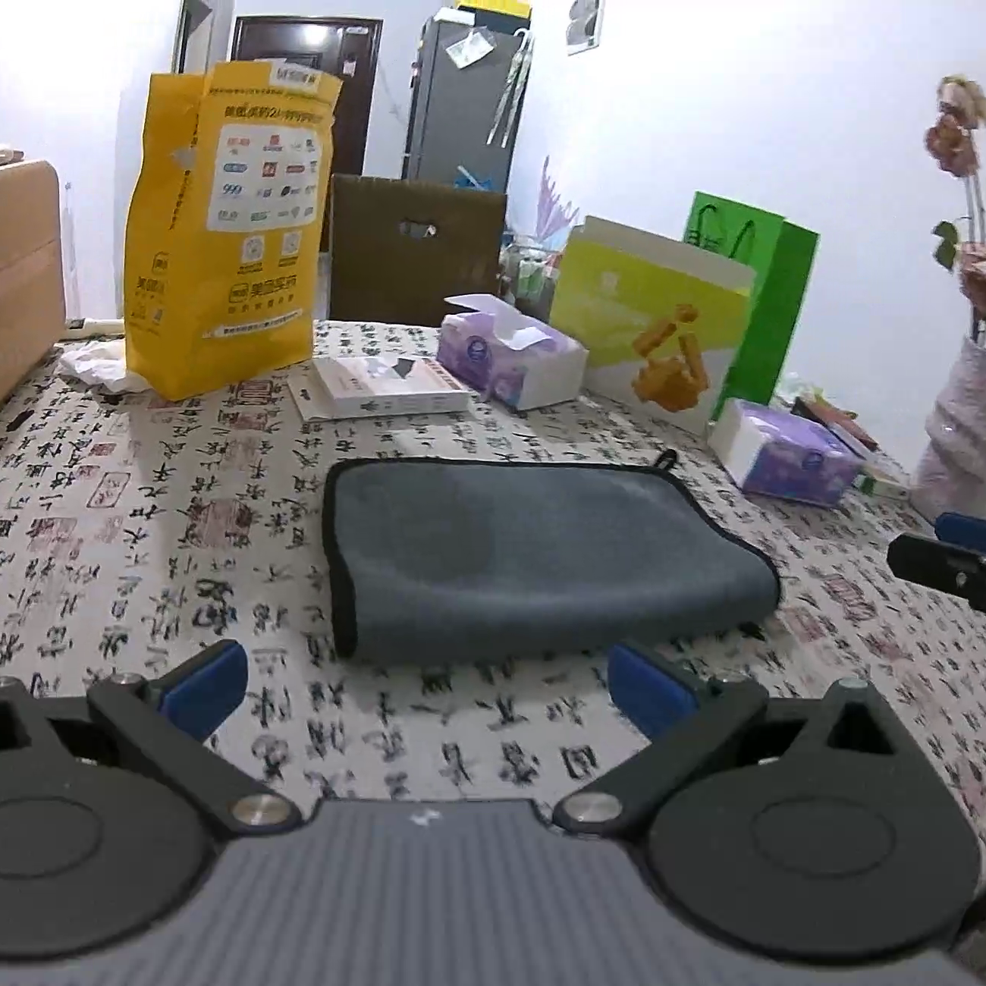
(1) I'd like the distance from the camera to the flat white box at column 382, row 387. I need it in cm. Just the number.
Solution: 50.4
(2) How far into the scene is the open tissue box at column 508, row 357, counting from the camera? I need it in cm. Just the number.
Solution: 53.2
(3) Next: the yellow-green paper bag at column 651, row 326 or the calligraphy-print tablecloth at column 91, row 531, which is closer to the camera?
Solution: calligraphy-print tablecloth
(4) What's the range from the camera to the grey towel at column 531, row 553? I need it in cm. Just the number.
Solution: 35.0
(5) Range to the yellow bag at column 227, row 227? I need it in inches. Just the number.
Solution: 16.0
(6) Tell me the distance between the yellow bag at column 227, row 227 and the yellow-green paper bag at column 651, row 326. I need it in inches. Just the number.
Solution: 17.0
